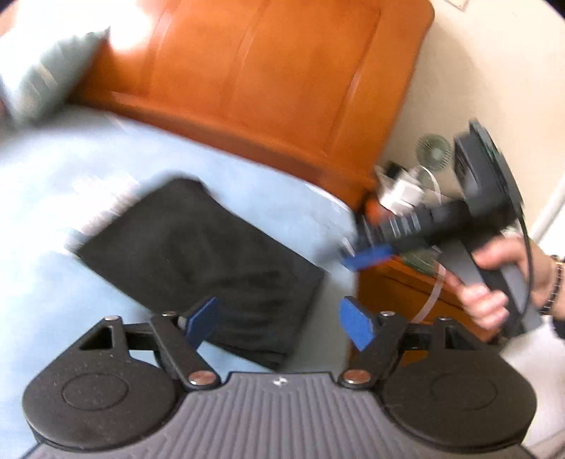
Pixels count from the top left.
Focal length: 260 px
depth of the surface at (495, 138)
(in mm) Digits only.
526

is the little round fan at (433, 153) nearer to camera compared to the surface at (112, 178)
no

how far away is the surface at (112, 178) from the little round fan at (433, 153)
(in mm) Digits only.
701

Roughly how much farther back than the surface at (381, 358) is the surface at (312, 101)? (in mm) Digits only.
382

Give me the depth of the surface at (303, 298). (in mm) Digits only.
291

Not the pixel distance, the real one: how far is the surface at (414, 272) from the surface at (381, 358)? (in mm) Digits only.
416

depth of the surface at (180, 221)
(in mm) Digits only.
320

